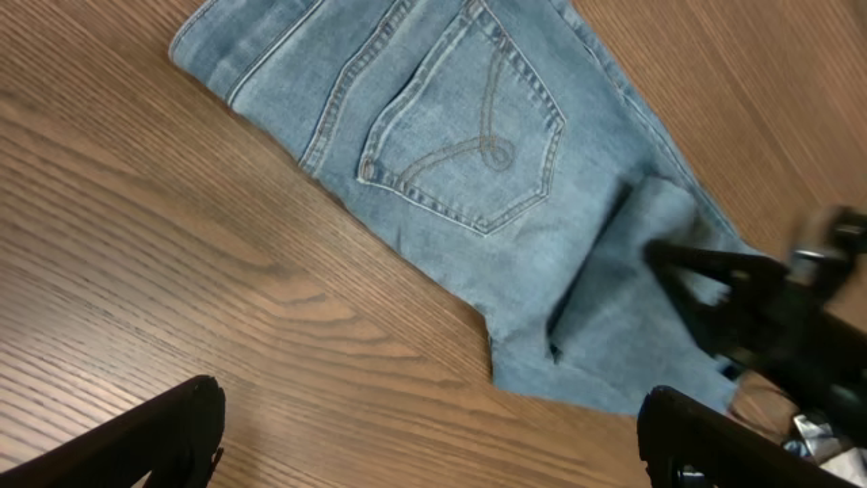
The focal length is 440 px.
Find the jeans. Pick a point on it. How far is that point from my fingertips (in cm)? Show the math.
Where the fingertips would meet: pixel (431, 402), depth ≈ 9.5 cm
Jeans: pixel (461, 136), depth ≈ 31.9 cm
Ahead = object depth − fingertip depth = 31.9 − 9.5 = 22.4 cm
Right of the fingertips ≈ 1.9 cm
Down from the fingertips ≈ -11.4 cm
Total distance = √(ahead² + right² + down²) = √(22.4² + 1.9² + (-11.4)²) = 25.2 cm
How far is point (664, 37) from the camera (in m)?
0.372
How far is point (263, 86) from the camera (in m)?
0.267
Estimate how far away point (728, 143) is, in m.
0.421
